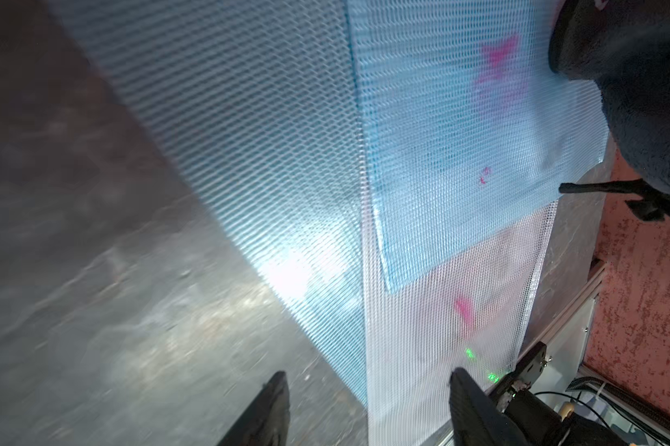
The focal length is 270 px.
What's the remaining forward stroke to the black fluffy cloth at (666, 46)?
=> ~135 mm
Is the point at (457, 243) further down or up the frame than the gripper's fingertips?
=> up
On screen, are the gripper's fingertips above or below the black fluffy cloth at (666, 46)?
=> below
